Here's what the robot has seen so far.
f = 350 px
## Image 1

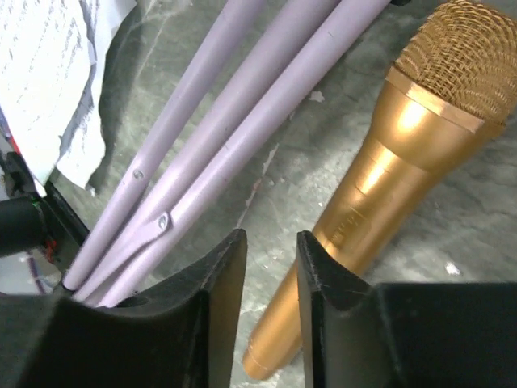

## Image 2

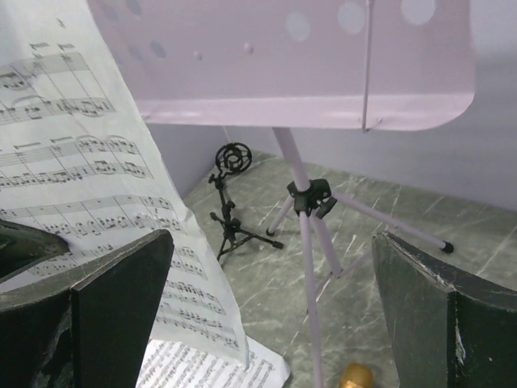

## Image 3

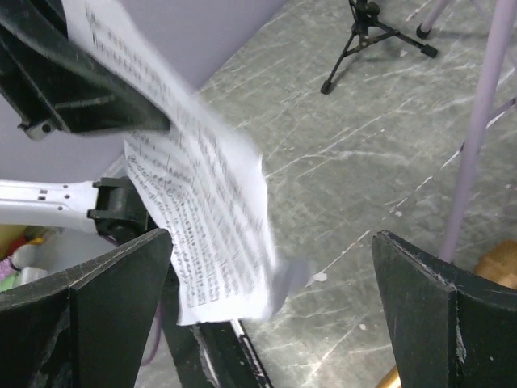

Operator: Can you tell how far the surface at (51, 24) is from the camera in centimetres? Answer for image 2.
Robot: It's 14.4 cm away.
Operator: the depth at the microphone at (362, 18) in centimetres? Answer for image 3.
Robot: Somewhere near 51.8 cm.
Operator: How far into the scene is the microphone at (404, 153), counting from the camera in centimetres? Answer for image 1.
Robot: The microphone at (404, 153) sits about 12.9 cm away.
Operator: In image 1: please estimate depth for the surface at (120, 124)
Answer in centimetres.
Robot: It's roughly 31.4 cm from the lens.
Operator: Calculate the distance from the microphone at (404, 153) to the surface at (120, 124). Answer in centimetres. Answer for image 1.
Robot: About 25.9 cm.
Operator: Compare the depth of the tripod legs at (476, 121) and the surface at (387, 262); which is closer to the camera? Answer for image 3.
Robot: Pretty sure it's the surface at (387, 262).
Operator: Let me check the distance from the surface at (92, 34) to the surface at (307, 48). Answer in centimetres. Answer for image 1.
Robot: 23.3 cm or so.
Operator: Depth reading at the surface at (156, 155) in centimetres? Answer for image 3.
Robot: It's roughly 26.6 cm from the lens.
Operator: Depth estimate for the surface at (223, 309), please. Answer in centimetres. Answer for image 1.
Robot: The surface at (223, 309) sits about 9.6 cm away.
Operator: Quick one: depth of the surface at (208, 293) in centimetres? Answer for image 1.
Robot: Somewhere near 8.1 cm.
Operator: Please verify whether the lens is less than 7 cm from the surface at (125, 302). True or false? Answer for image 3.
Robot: false
